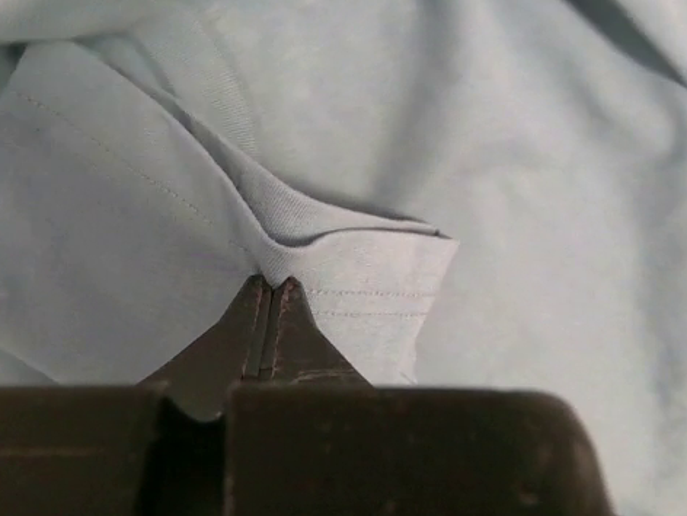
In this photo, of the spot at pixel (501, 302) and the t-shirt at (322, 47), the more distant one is the spot at pixel (501, 302).
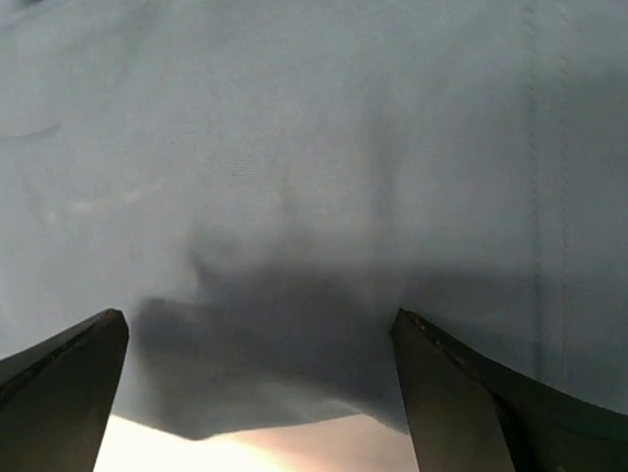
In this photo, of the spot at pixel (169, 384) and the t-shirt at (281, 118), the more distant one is the spot at pixel (169, 384).
